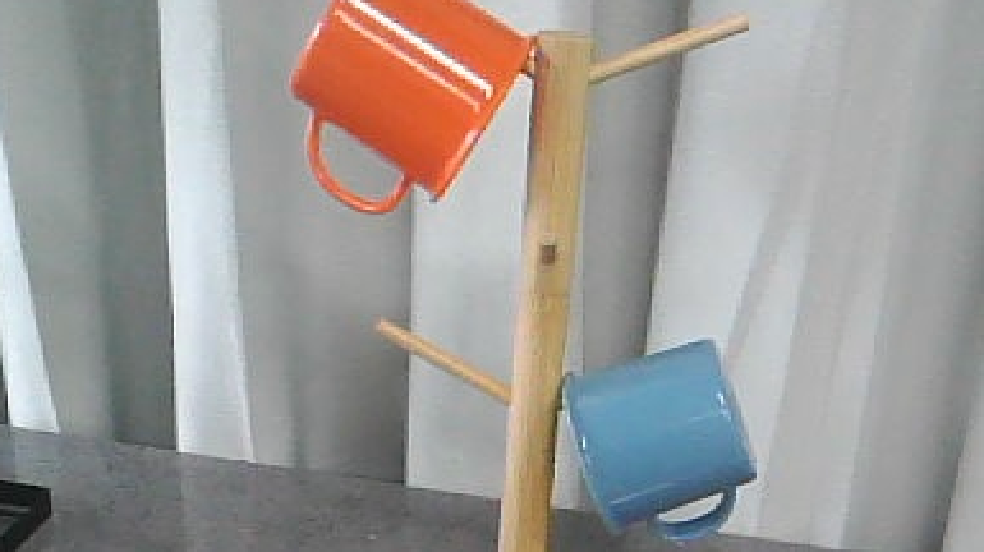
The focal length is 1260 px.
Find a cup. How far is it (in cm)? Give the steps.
Pixel: (407, 67)
Endpoints: (309, 40), (474, 142)
Apparent span = √((474 − 309)² + (142 − 40)²) = 194 px
Real span ≈ 6.9 cm
Depth = focal length × real span / apparent span = 1260 × 6.9 / 194 = 44.8 cm
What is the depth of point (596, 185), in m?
0.67
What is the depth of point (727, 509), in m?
0.57
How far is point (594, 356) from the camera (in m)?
0.70
